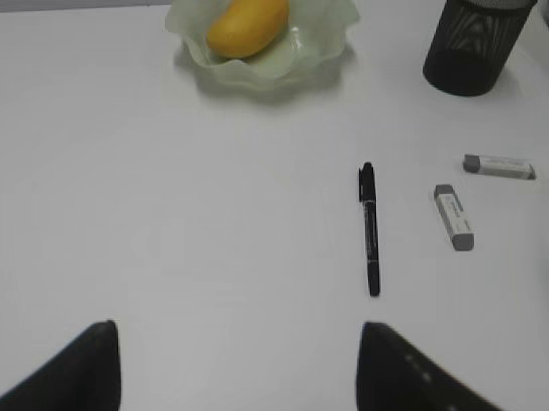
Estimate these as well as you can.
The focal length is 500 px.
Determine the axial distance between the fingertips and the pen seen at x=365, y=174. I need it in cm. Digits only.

34.9

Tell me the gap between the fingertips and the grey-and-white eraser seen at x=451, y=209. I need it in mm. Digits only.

371

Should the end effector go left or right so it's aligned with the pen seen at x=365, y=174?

right

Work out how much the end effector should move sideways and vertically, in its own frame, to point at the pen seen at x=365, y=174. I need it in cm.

right 12.4, then down 4.7

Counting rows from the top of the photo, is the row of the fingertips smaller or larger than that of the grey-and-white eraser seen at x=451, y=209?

larger

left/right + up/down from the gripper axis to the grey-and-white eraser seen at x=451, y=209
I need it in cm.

right 19.0, then down 6.8

